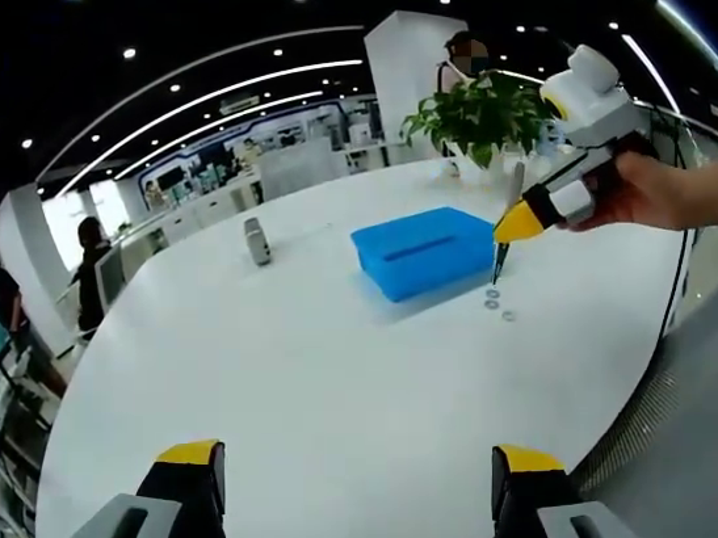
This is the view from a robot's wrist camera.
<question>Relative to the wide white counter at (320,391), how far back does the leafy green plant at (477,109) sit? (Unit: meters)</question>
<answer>About 0.320 m.</answer>
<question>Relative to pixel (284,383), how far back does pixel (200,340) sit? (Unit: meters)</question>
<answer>About 0.091 m.</answer>
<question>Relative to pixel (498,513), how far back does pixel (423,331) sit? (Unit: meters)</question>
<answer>About 0.211 m.</answer>
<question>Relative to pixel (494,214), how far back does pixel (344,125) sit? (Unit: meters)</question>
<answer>About 4.392 m.</answer>
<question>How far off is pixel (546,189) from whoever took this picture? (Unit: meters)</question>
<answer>About 0.175 m.</answer>
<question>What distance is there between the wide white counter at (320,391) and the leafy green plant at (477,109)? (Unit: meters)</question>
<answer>About 0.672 m.</answer>
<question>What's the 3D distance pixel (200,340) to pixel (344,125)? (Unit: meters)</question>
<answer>About 5.423 m.</answer>
